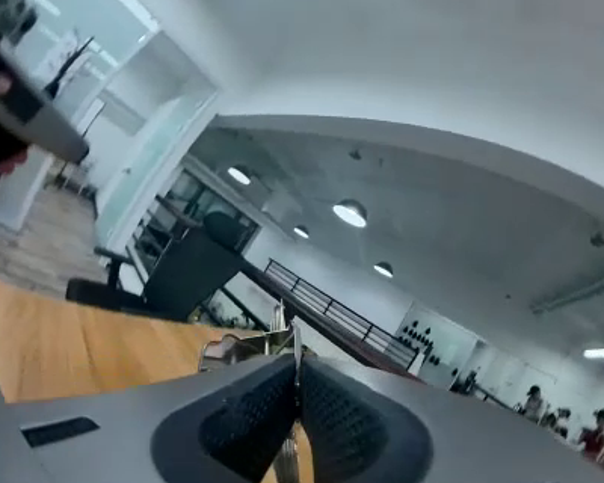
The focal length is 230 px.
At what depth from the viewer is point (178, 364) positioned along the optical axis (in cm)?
47.2

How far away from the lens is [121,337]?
0.420 m

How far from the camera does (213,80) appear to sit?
2.671 metres

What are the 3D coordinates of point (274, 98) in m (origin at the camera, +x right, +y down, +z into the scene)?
(-0.339, -1.759, 2.557)

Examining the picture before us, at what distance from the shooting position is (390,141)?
175.1cm

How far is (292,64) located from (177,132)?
6.274 ft

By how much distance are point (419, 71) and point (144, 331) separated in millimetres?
2629

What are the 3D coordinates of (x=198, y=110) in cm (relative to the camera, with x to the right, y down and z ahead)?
(-147.6, -187.8, 287.2)

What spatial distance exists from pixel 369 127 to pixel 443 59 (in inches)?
43.49

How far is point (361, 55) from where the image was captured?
2182 millimetres

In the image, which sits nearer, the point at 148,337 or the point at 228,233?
the point at 148,337

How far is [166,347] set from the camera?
1.646 feet

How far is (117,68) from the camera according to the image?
1.873 m

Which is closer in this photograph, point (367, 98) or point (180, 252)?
point (180, 252)

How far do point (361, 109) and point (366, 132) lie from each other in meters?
0.211

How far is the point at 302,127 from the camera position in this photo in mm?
2285

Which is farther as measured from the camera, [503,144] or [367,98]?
[367,98]

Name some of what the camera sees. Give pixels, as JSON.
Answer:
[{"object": "clip", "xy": [289, 458]}]
